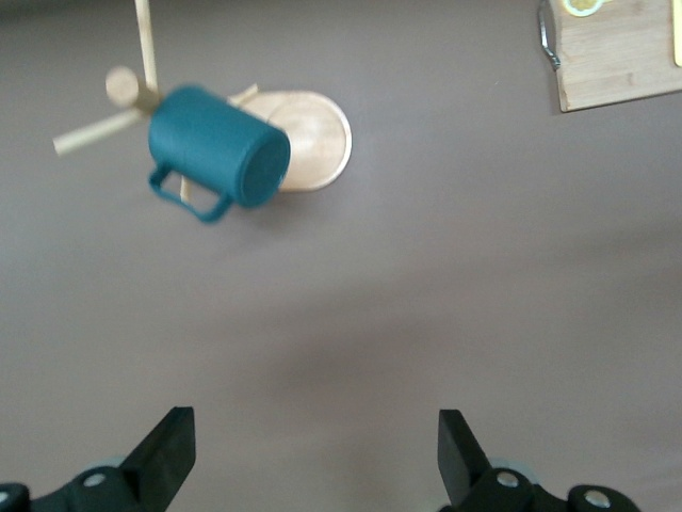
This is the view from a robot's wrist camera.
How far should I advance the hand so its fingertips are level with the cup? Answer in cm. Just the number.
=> 17.5
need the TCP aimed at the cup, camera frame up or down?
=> up
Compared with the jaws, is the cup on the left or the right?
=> left
